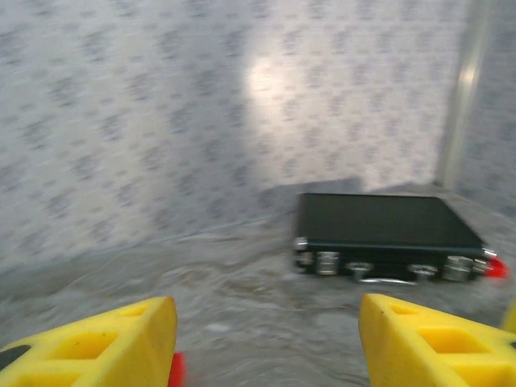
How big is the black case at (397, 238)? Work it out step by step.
Physical size ≈ 29.0 cm
Edges: (294, 236), (483, 241)
Size in the image = √((483 − 294)² + (241 − 236)²) = 189 px
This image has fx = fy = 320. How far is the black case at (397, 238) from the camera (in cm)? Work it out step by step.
Distance from the camera = focal length × physical size ÷ size in the image = 320 × 29.0 ÷ 189 = 49.1 cm
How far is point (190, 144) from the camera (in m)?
0.615
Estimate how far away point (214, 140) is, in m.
0.631
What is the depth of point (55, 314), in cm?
46.0
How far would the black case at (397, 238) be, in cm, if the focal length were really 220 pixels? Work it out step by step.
Distance from the camera = focal length × physical size ÷ size in the image = 220 × 29.0 ÷ 189 = 33.8 cm
